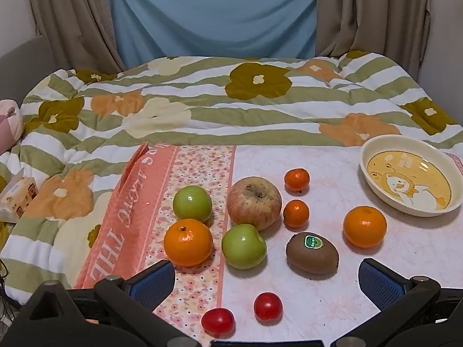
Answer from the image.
**Question:** Which sits in front relative to the camera, the empty cream duck bowl or the pink tablecloth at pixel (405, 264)?
**Answer:** pink tablecloth

**Question:** In the real world, how wide is the kiwi in centimeters? Number only.
**Answer:** 6.5

**Question:** What is the true 3D distance from the pink tablecloth to the red apple at pixel (254, 202) in centimeters? Number only.
**Answer:** 21.8

**Question:** If I drew a straight line from the striped floral quilt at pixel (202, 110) to the empty cream duck bowl at pixel (452, 176), how long would it be in centimeters? Number only.
**Answer:** 78.4

**Question:** How far off is the red apple from whoever took this picture in centimeters? Number only.
**Answer:** 34.8

